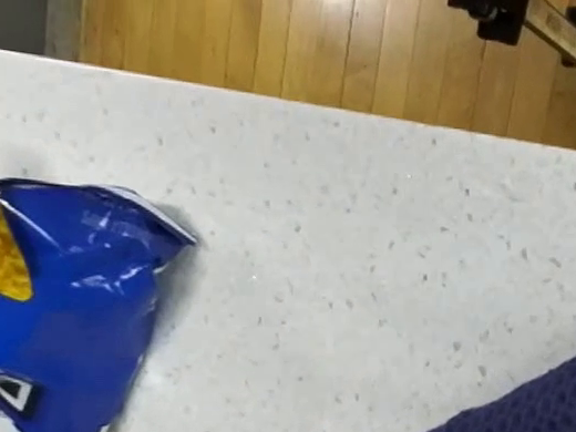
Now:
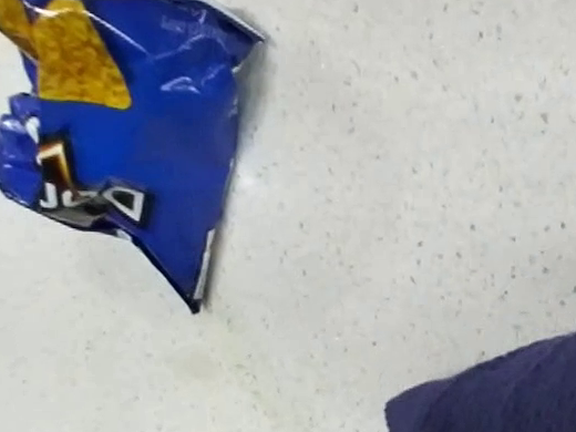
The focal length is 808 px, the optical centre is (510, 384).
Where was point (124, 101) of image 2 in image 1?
[25, 293]
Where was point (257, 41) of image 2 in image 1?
[187, 244]
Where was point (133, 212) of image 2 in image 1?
[17, 401]
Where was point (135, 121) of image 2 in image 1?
[34, 313]
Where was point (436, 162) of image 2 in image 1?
[363, 394]
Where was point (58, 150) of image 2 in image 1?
out of view
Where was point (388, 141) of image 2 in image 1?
[313, 364]
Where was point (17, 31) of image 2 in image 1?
out of view
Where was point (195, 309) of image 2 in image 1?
out of view
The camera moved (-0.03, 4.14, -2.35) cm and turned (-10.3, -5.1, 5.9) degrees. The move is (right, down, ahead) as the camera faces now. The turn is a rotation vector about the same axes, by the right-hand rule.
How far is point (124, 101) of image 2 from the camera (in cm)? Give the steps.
In image 1: (25, 293)
Lens distortion: small
Corrected for the turn = (25, 293) rotated by (10.3, 5.1, -5.9) degrees = (91, 196)
Parallax in y = 196 - 101 = 95 px
Pixels from centre = 196 - 384 = -188 px
Depth = (focal length * move down - pixels from centre * move ahead) / parallax = (808 * 4.14 - (-188) * (-2.35)) / 95 = (3345.12 - 441.8) / 95 = 2903.32 / 95 = 30.6 cm
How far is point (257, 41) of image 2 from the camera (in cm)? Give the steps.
In image 1: (187, 244)
Lens distortion: small
Corrected for the turn = (187, 244) rotated by (10.3, 5.1, -5.9) degrees = (235, 127)
Parallax in y = 127 - 41 = 86 px
Pixels from centre = 127 - 384 = -257 px
Depth = (focal length * move down - pixels from centre * move ahead) / parallax = (808 * 4.14 - (-257) * (-2.35)) / 86 = (3345.12 - 603.95) / 86 = 2741.17 / 86 = 31.9 cm
